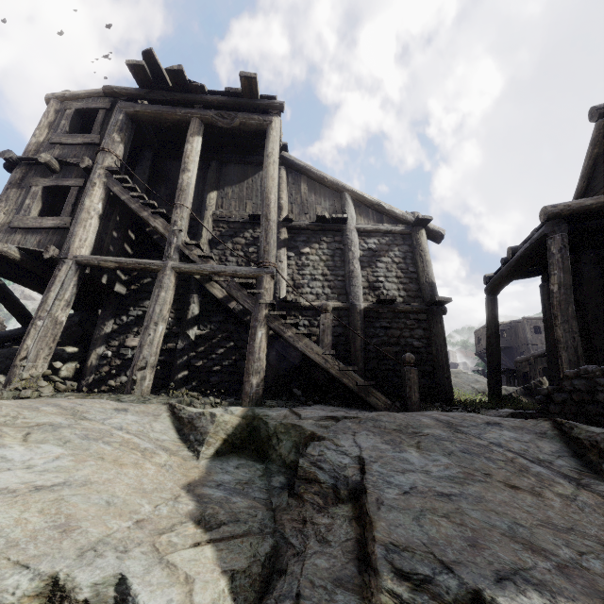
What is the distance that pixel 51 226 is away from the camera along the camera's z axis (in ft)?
24.8

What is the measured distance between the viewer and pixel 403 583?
2318 millimetres

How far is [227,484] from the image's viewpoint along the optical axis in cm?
378

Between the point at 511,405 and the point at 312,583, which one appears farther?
the point at 511,405

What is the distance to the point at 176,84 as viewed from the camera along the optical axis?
28.2 ft

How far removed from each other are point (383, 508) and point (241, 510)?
1.61 meters

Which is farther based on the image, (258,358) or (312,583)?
(258,358)

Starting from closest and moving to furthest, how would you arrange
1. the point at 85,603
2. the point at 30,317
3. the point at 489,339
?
1. the point at 85,603
2. the point at 30,317
3. the point at 489,339

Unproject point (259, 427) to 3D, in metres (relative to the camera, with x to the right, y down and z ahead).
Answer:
(-0.70, 2.04, 4.93)

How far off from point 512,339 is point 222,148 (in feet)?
121

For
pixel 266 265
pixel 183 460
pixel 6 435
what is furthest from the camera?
pixel 266 265

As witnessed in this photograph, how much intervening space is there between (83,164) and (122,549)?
9.03 metres

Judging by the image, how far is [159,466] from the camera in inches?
144

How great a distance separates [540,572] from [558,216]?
8.64 meters

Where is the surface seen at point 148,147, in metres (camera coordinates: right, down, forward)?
(-5.32, -5.35, 10.48)

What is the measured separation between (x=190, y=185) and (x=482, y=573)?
8.89 meters

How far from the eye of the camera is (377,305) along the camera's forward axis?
9.36 metres

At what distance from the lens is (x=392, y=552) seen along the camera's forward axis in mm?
2535

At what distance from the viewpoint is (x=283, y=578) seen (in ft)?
9.36

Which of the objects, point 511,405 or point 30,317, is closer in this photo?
point 511,405

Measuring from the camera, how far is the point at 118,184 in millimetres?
8023

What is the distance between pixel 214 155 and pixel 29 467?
1071cm

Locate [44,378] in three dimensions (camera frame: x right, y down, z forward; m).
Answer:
(-6.68, 2.00, 7.84)
